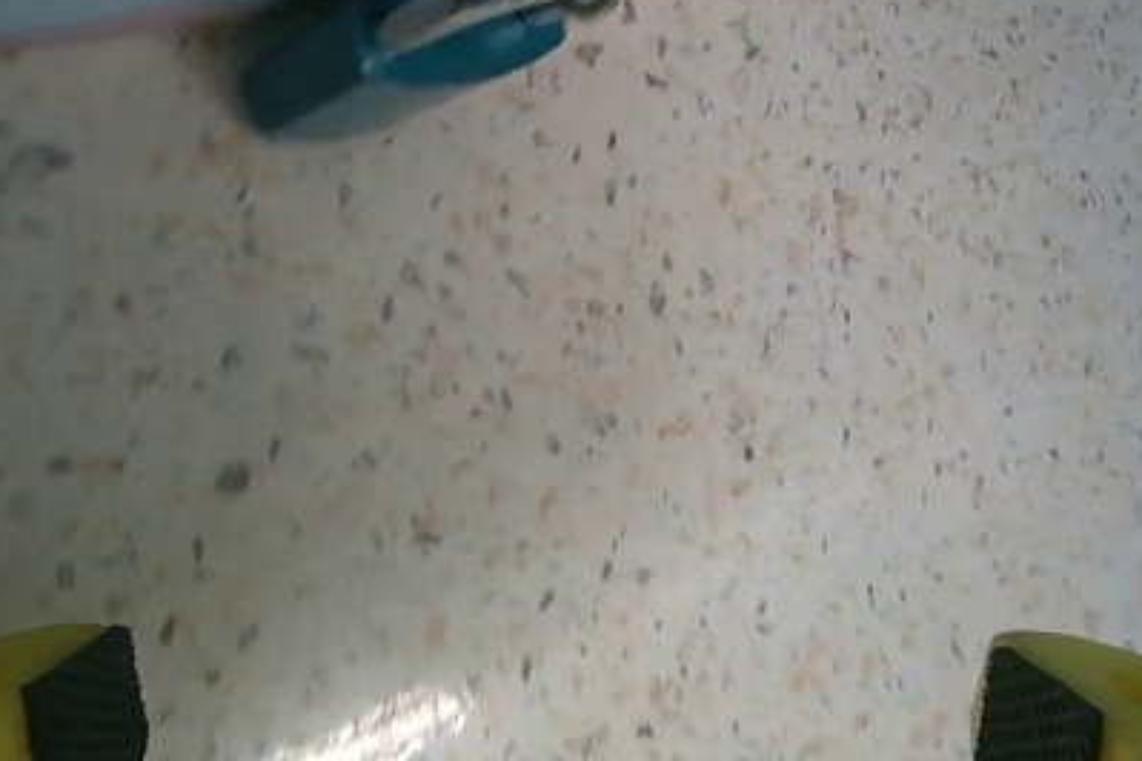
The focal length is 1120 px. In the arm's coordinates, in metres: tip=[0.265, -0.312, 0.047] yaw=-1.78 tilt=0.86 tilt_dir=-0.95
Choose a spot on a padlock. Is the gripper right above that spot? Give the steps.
Padlock: pixel (399, 58)
Going straight down, the gripper lands at: (347, 624)
Error right in the image ≈ -0.011 m, after correcting for the viewing angle (in raw pixels, the point is right of the landing spot)
Error up in the image ≈ 0.054 m
Image right, in the arm's axes = (cos(yaw), sin(yaw)) = (cos(-1.78), sin(-1.78)) = (-0.208, -0.978)
Image up, in the arm's axes = (-sin(yaw), cos(yaw)) = (0.978, -0.208)
Move = error right × image right + error up × image up = -0.011 × (-0.208, -0.978) + 0.054 × (0.978, -0.208) = (0.055, 0.000) m
Goal = tip + move = (0.265, -0.312) + (0.055, 0.000) = (0.320, -0.312) m
Length of the move = √(0.055² + 0.000²) = 0.055 m
Lined up (within 0.02 m)? 0.055 ≥ 0.02, so no
